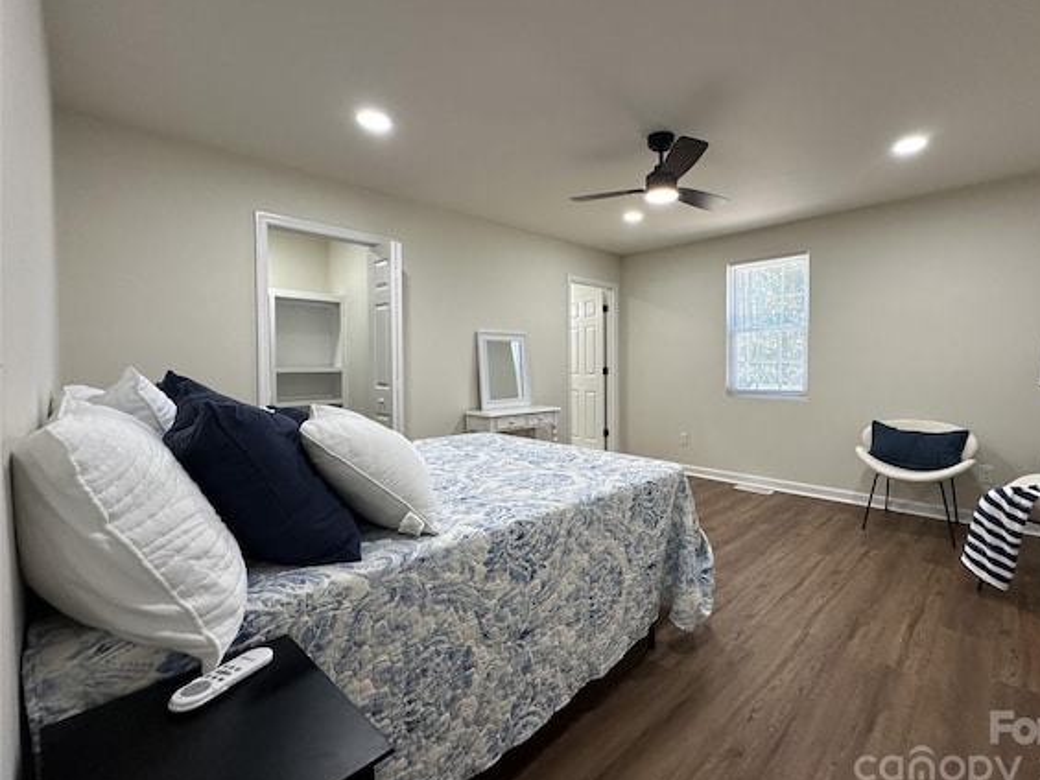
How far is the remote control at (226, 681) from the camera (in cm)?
83.2
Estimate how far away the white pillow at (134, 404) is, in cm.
134.1
